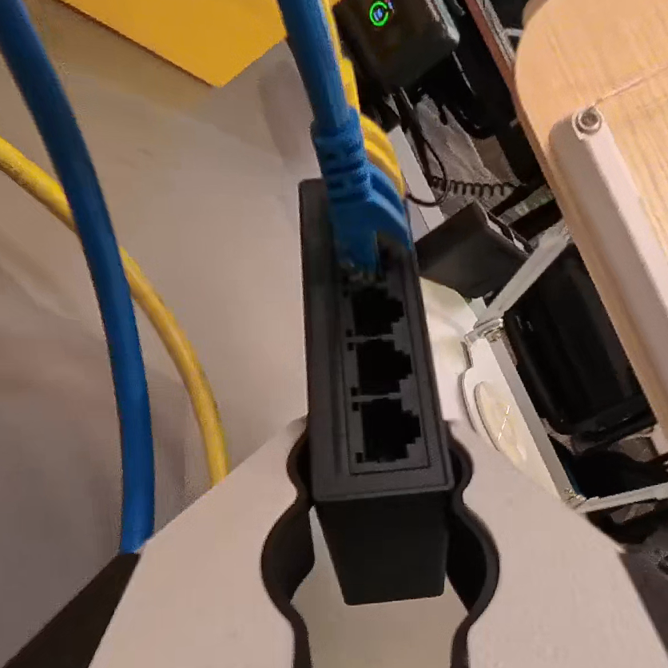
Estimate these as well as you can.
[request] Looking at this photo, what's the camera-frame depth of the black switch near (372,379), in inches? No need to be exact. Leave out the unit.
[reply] 5
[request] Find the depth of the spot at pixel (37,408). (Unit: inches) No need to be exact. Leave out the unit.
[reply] 6
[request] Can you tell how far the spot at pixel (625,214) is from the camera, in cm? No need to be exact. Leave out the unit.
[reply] 29
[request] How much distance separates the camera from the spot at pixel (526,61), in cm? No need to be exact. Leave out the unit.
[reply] 34
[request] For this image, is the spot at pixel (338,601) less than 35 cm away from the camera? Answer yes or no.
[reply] Yes.
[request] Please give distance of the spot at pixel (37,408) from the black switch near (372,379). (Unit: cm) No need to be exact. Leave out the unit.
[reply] 9
